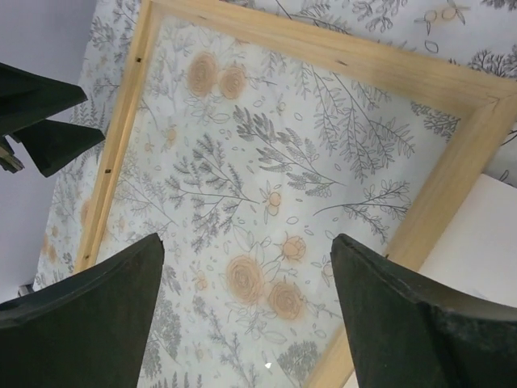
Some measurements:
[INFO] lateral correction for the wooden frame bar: Right
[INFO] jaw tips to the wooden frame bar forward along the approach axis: 6.1 cm
